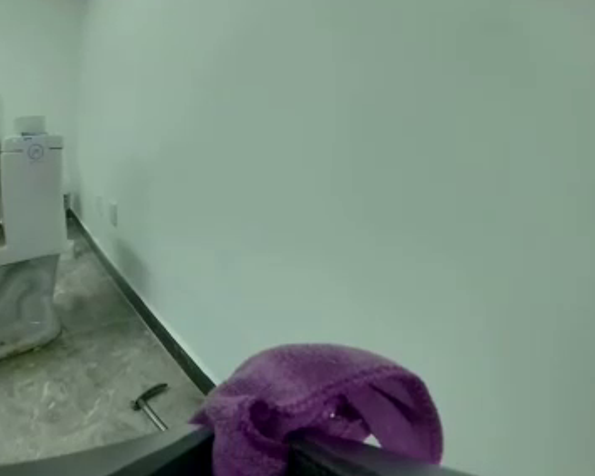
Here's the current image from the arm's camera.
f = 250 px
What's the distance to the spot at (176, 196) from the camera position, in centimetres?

65.6 cm

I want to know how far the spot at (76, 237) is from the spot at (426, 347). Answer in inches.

78.0 in

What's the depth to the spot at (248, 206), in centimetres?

50.4 cm

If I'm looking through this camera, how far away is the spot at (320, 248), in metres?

0.418 m

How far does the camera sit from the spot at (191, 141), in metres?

0.601 m

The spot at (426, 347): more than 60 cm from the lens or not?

nope

